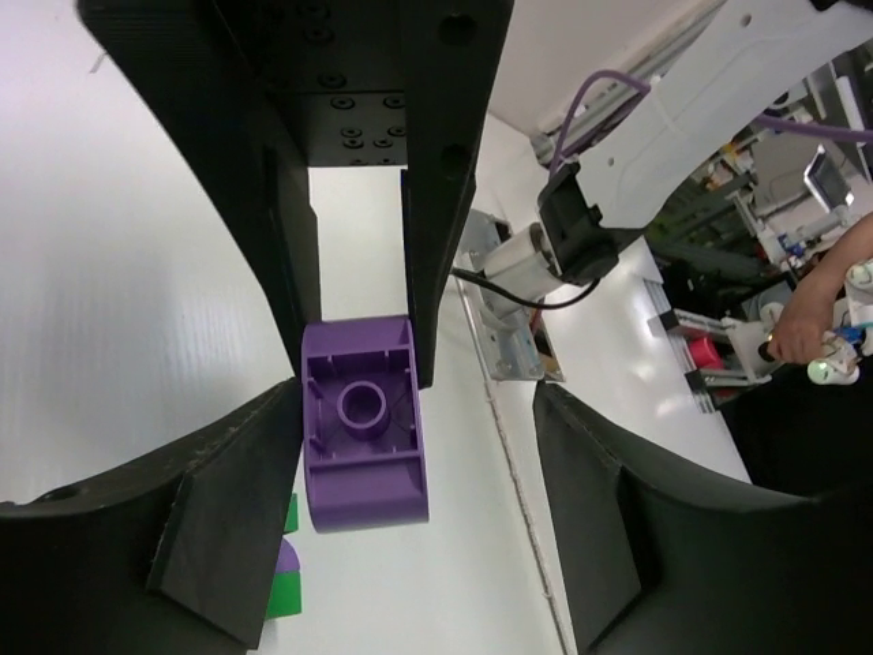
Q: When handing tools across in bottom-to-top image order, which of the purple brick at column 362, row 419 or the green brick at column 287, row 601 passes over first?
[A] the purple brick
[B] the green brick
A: [B]
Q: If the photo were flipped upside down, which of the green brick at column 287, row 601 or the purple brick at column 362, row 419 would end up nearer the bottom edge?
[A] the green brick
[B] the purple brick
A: [B]
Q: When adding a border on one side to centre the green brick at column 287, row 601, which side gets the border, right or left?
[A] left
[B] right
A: [A]
